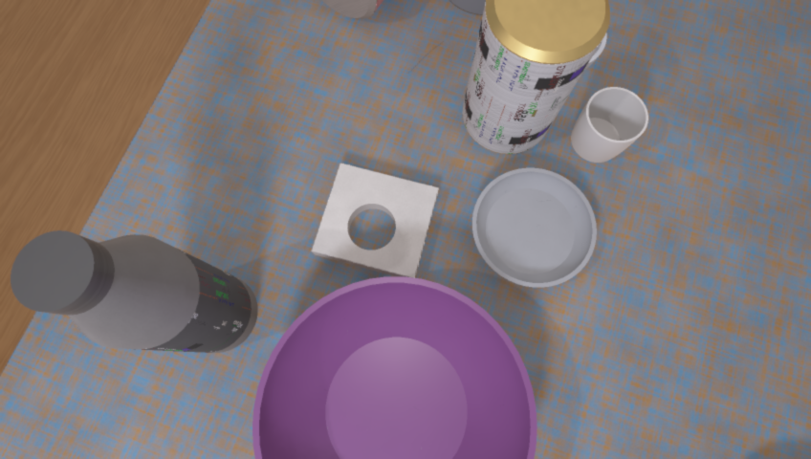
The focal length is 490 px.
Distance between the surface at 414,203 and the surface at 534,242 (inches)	3 inches
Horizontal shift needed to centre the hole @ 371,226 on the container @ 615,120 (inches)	7 inches
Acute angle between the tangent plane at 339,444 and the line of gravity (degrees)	90°
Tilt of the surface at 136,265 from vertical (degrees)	22°
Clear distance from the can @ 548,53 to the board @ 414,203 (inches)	2 inches
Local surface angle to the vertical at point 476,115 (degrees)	0°
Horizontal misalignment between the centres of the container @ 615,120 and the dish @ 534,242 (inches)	4 inches
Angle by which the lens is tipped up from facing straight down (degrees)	15°
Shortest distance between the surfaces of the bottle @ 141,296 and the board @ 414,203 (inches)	2 inches
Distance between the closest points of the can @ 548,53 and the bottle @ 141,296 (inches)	8 inches
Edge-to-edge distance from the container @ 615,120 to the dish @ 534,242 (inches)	1 inch
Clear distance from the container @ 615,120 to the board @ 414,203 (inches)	4 inches
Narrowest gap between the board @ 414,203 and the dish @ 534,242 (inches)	1 inch
